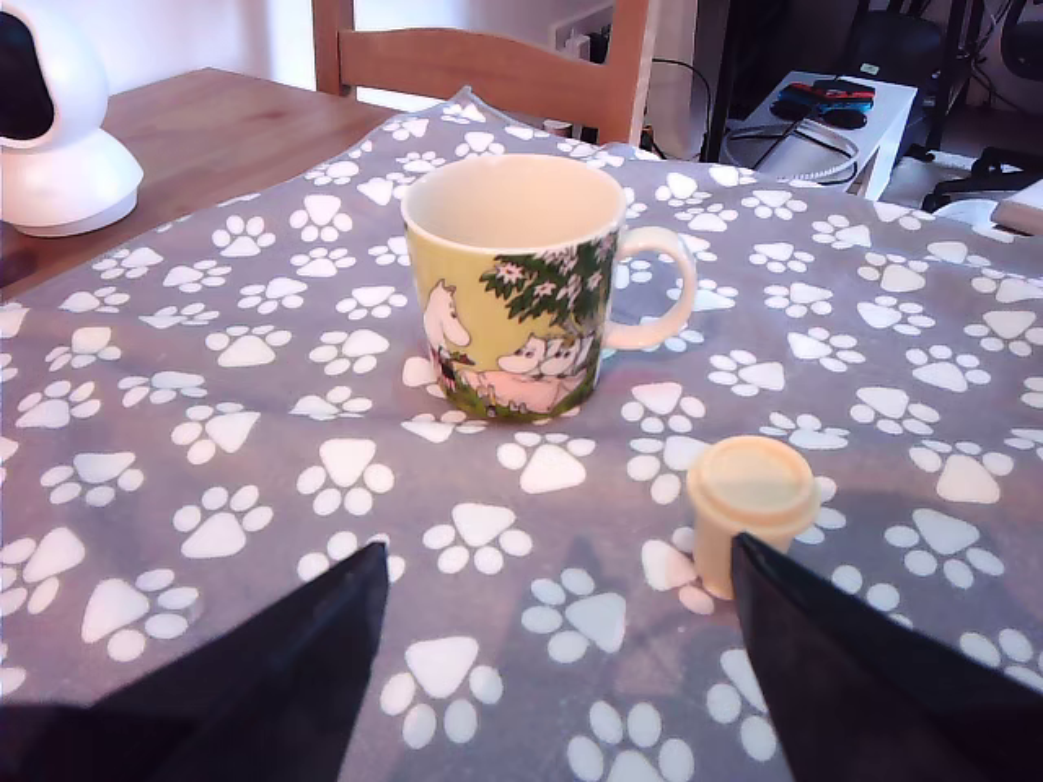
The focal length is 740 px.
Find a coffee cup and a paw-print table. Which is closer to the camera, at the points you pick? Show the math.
Coffee cup: at (517, 285), depth ≈ 24.8 cm
Paw-print table: at (214, 408), depth ≈ 29.3 cm
Compare the depths: 24.8 < 29.3
Closer to the camera: coffee cup
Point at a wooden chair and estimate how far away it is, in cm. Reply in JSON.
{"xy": [491, 65], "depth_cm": 63.2}
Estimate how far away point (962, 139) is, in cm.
231.2
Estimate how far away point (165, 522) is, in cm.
25.0
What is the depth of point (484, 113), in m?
0.565
